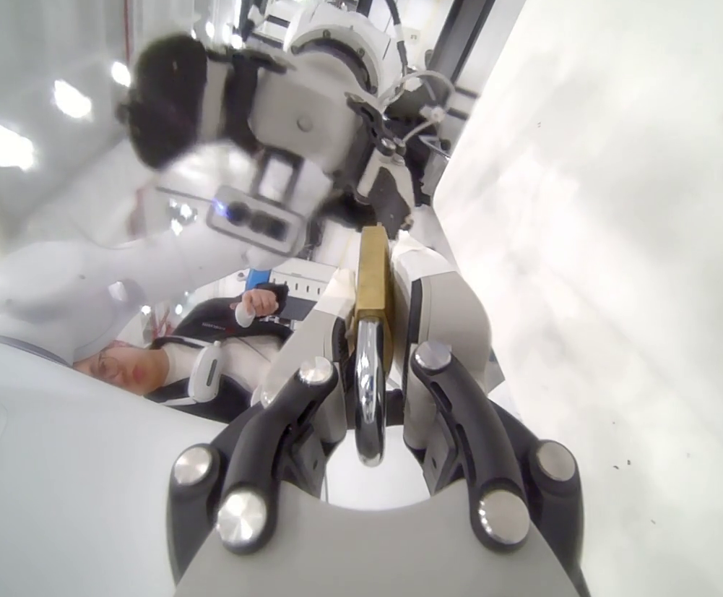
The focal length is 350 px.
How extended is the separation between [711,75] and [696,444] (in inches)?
8.30

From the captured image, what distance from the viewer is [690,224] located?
177mm

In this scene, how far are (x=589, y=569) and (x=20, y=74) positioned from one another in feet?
15.014

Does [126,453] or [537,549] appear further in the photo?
[126,453]

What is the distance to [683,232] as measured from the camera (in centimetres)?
18.1

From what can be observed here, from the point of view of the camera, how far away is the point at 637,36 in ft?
0.736

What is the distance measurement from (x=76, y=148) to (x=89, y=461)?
473.4cm

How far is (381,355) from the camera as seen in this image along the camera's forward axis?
3.65 inches

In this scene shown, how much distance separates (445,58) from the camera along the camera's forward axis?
4.054ft

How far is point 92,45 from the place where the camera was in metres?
3.382

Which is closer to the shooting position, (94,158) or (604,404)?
(604,404)

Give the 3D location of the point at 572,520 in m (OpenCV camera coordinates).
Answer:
(0.040, 0.043, 0.063)

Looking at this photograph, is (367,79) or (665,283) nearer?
(665,283)

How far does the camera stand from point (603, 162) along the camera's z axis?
0.804ft

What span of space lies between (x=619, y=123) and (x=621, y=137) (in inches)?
0.49

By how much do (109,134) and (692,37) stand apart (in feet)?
16.996

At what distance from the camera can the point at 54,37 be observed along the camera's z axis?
9.797 feet

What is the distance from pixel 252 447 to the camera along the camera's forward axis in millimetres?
69

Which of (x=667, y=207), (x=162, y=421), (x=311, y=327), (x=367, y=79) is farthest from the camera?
(x=162, y=421)

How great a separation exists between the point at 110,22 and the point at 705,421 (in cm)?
523.5

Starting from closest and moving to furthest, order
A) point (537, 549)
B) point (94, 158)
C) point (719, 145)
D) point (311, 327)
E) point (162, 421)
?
point (537, 549) → point (311, 327) → point (719, 145) → point (162, 421) → point (94, 158)

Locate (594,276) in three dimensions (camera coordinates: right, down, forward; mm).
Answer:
(171, -16, 240)

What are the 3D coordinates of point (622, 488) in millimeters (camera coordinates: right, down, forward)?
(157, 115, 196)
